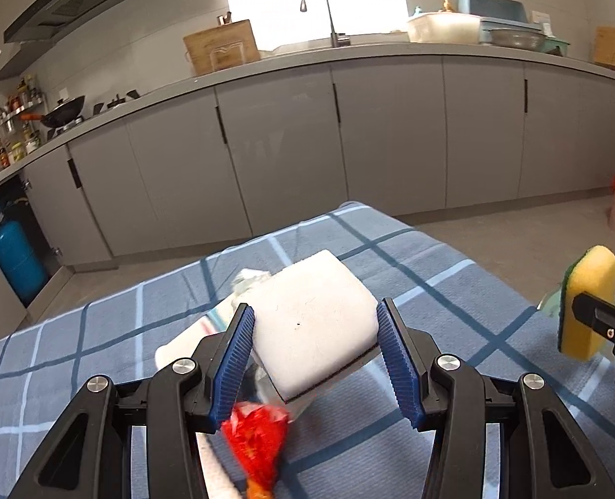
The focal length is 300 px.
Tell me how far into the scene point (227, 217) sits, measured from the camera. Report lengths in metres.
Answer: 1.269
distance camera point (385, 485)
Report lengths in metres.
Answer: 0.159
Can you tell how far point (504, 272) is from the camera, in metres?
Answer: 0.963
